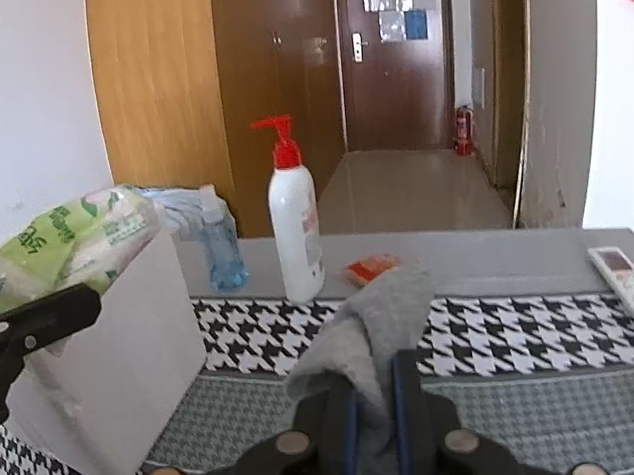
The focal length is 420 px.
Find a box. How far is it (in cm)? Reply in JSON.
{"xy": [128, 375], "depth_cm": 25.8}
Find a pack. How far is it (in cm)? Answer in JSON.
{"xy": [72, 245], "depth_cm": 13.7}
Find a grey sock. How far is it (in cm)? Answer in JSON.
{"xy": [374, 340], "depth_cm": 12.5}
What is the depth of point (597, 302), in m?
0.414
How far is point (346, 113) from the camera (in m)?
3.746
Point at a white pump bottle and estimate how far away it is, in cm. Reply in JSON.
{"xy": [295, 239], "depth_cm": 41.8}
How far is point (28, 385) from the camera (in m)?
0.186
